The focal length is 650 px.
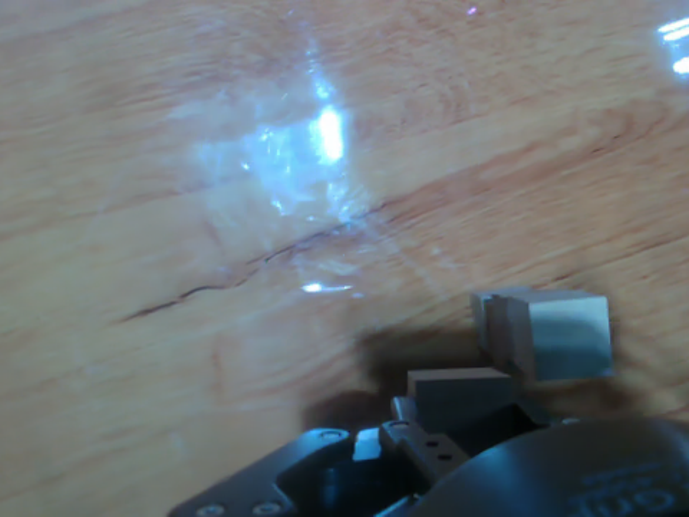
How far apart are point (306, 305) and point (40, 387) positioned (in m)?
0.15

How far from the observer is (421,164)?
1.175 ft

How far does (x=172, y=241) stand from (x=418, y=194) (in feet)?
0.45

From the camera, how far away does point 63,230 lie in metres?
0.35

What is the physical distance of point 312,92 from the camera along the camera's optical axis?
355mm

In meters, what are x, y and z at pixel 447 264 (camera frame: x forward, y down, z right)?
(0.361, 0.004, 0.057)

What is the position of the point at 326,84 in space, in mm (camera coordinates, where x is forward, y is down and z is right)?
(355, -95, -10)

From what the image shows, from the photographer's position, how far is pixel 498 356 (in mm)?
313

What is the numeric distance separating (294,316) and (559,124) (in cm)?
18.1

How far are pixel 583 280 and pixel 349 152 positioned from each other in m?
0.15

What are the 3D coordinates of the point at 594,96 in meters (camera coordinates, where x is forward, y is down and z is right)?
(0.360, -0.090, 0.139)

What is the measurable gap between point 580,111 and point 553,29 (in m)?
0.05

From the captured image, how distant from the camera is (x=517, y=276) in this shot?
362mm

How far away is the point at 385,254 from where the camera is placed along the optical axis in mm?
360

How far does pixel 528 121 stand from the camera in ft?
1.18

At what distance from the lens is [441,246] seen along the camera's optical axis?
1.183 feet

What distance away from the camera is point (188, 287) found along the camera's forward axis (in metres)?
0.36

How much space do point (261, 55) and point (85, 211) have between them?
128 millimetres
